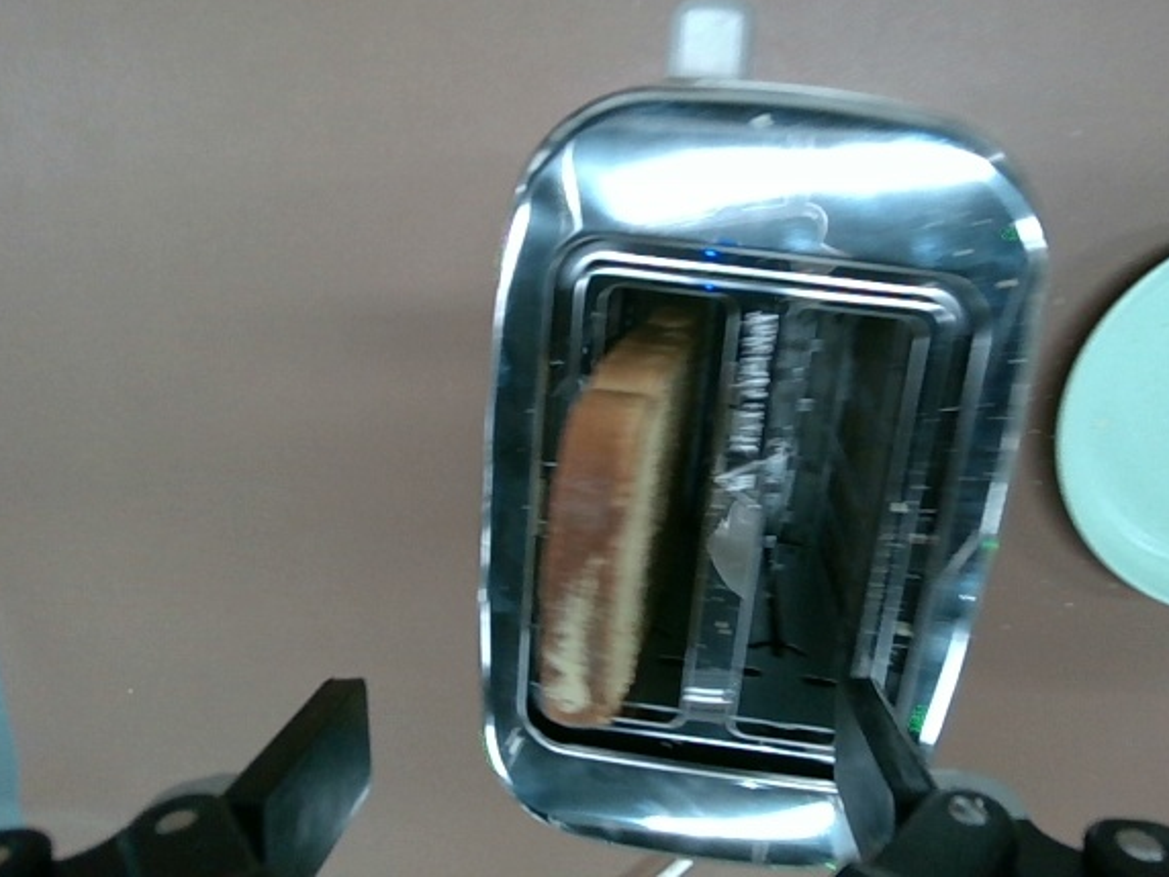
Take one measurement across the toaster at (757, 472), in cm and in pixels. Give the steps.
Physical size ≈ 15.2 cm
Edge pixels: (487, 434), (1003, 507)
Size in the image = √((1003 − 487)² + (507 − 434)²) = 521 px
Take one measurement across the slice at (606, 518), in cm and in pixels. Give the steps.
Physical size ≈ 11.4 cm
Edge pixels: (571, 725), (639, 326)
Size in the image = √((639 − 571)² + (725 − 326)²) = 405 px
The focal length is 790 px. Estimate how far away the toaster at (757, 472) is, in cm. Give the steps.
Depth = focal length × physical size ÷ size in the image = 790 × 15.2 ÷ 521 = 23.0 cm
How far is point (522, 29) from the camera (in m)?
0.38
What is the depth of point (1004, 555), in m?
0.42
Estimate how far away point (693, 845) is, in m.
0.26
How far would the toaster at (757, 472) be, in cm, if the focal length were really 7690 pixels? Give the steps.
Depth = focal length × physical size ÷ size in the image = 7690 × 15.2 ÷ 521 = 224.4 cm
